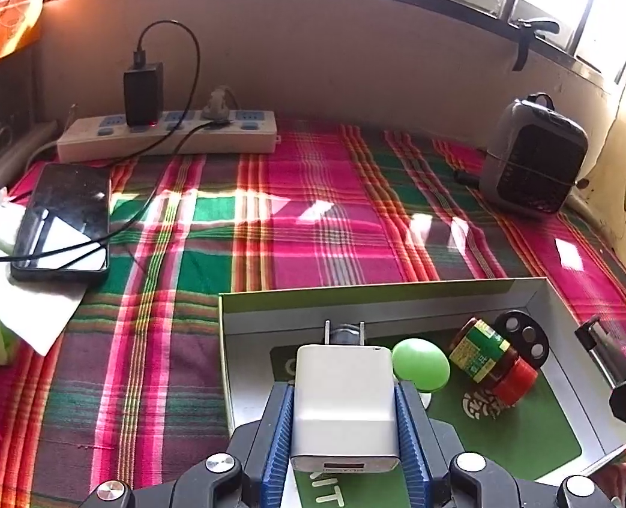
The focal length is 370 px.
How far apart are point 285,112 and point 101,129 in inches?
9.90

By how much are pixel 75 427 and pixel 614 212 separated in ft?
2.51

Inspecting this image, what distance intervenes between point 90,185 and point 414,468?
0.34m

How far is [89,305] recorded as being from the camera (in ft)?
0.70

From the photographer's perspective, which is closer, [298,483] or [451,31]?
[298,483]

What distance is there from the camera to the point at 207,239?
0.890ft

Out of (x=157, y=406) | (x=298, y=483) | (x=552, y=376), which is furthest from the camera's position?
(x=552, y=376)

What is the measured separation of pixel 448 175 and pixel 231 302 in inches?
13.89

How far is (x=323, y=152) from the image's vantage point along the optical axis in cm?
42.4

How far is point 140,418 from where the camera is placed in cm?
16.5

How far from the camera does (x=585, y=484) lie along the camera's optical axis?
5.4 cm

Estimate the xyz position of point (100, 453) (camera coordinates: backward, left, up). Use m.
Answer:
(-0.146, 0.111, -0.097)

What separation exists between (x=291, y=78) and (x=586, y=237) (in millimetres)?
461

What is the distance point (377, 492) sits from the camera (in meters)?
0.15

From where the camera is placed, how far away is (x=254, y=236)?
283 millimetres

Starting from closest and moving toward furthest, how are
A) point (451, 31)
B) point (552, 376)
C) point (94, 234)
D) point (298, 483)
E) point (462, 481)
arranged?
1. point (462, 481)
2. point (298, 483)
3. point (552, 376)
4. point (94, 234)
5. point (451, 31)

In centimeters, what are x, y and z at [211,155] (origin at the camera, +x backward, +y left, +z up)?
(-38.3, 11.0, 10.9)

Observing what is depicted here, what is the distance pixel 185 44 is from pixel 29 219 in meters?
0.32

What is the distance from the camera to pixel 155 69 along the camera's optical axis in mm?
337

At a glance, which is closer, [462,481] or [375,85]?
[462,481]

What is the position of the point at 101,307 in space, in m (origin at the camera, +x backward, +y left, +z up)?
(-0.213, 0.140, -0.031)

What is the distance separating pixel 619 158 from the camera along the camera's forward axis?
0.48 meters

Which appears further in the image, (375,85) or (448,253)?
(375,85)
